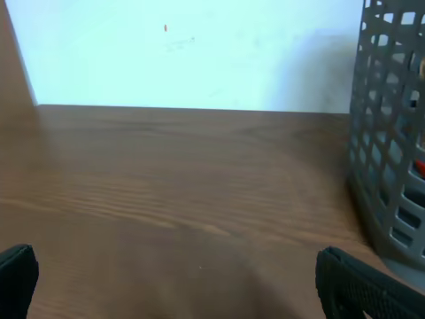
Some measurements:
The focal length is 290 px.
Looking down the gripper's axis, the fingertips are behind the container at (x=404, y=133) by 0.13 meters.
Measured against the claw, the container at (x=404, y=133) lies right.
